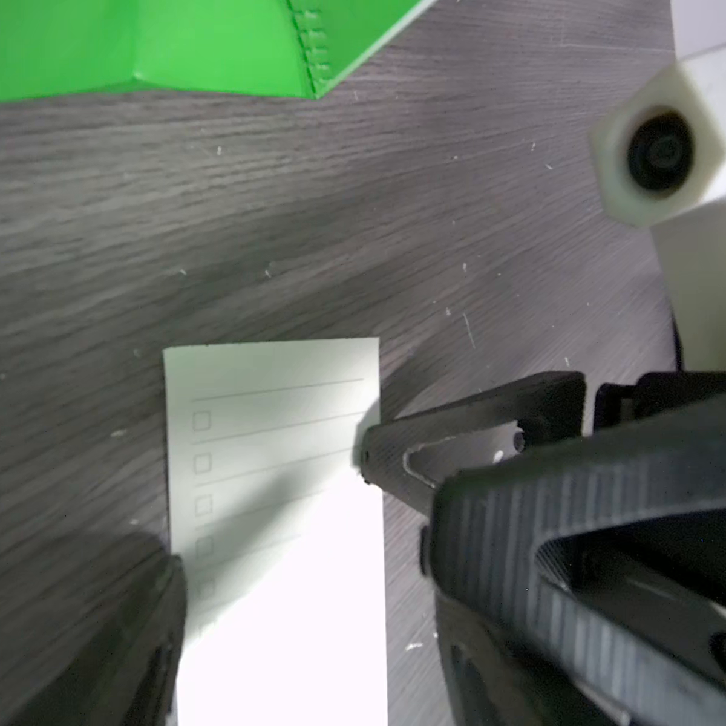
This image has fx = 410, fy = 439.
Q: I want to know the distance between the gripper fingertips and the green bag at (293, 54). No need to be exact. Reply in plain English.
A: The distance from the fingertips to the green bag is 0.12 m.
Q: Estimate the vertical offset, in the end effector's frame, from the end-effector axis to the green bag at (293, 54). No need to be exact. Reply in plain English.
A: The up/down offset of the green bag at (293, 54) from the tool axis, in the tool frame, is 0.10 m up.
